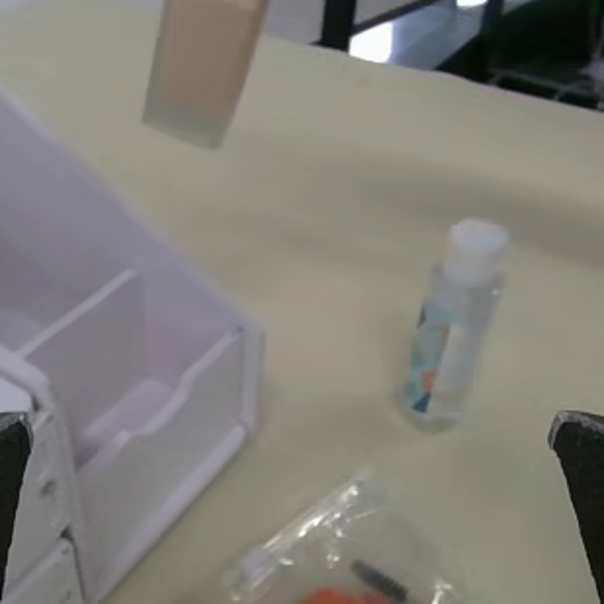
Prompt: would the white cap located at [477, 243] be more than 0.9 cm across
Return JSON.
Response: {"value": true}

Prompt: I want to know how far the white cap located at [477, 243] is from the camera. Report lengths in centimeters. Return JSON.
Response: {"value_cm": 31.7}

